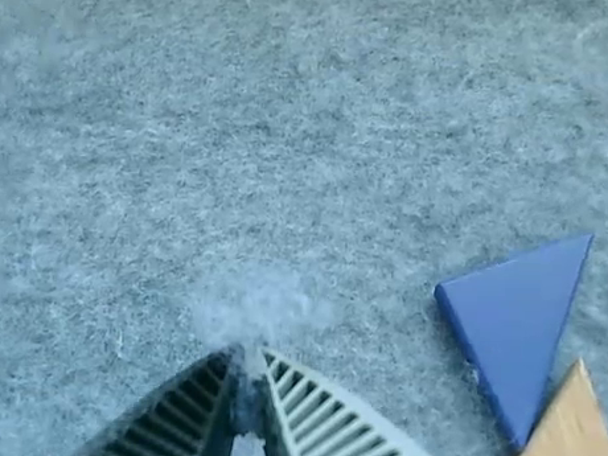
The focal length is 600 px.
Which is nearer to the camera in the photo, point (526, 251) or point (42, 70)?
point (526, 251)

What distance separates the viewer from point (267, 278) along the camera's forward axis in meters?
0.176

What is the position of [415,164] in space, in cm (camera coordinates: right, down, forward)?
(3.5, -2.0, 19.1)

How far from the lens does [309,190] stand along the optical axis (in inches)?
7.43

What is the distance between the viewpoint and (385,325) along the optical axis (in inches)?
6.60

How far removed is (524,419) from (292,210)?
3.43 inches

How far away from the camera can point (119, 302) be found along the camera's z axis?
0.175 m

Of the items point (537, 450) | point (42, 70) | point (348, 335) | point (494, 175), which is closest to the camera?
point (537, 450)

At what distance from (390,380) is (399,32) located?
124mm

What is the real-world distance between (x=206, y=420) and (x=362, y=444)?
0.093 feet

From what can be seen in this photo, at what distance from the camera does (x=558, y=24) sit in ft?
0.704

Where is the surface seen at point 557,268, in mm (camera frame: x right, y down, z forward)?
(69, 11, 164)

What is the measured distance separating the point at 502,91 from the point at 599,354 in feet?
0.295

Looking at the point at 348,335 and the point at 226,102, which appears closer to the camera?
the point at 348,335

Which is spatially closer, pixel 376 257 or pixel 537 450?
pixel 537 450

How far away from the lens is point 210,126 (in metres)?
0.203

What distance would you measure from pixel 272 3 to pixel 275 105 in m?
0.047

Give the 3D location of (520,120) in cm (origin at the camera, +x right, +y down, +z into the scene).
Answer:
(6.9, -3.4, 19.7)

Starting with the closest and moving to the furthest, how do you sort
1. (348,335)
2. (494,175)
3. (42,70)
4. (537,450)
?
(537,450)
(348,335)
(494,175)
(42,70)

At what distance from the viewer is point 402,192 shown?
187mm

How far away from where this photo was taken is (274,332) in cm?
16.8

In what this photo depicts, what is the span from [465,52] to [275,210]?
8.8 centimetres

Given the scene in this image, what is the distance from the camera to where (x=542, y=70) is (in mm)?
206
